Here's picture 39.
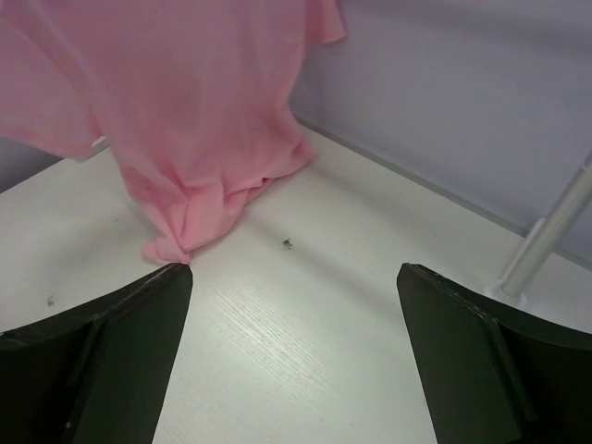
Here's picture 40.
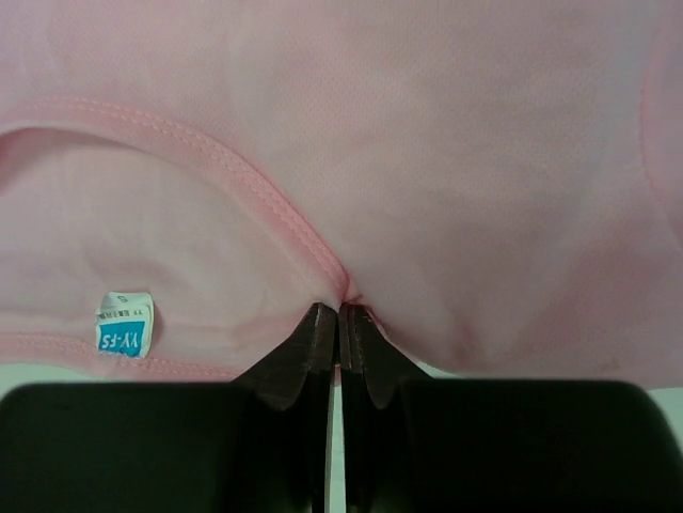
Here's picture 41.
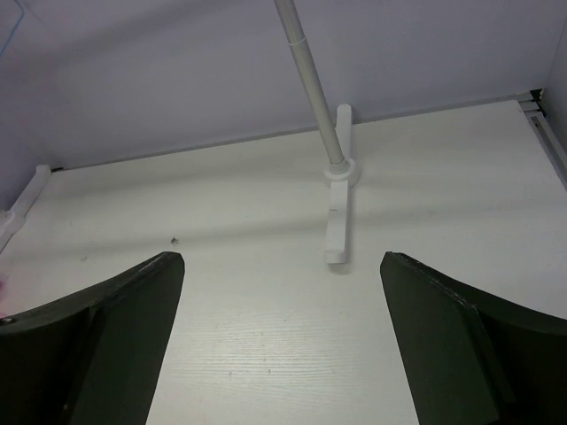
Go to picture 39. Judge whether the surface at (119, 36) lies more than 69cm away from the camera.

No.

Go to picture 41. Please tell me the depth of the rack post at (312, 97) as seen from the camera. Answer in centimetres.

Approx. 49cm.

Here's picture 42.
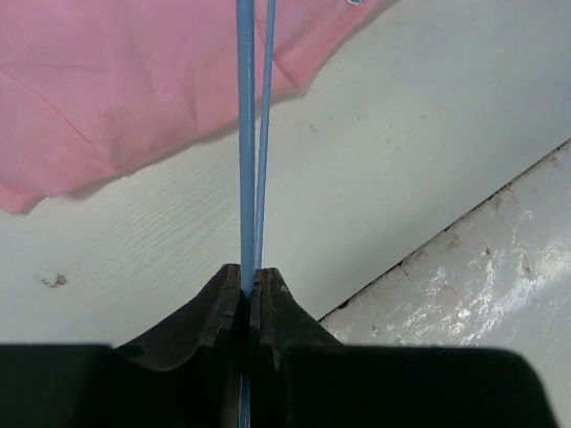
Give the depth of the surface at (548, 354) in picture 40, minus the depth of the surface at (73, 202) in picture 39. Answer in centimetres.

-50cm.

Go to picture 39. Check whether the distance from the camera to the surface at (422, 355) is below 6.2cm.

No.

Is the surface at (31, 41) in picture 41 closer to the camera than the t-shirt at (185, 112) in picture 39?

No.

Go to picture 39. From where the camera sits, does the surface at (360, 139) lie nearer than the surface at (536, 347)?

No.

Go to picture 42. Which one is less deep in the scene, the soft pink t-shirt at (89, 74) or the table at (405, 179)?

The soft pink t-shirt.

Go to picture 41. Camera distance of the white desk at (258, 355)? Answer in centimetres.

Approx. 45cm.

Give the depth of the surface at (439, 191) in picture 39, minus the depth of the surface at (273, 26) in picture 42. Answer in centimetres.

39cm.

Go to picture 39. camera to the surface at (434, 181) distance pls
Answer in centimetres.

Approx. 68cm.

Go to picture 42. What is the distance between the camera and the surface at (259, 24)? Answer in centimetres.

Approx. 28cm.

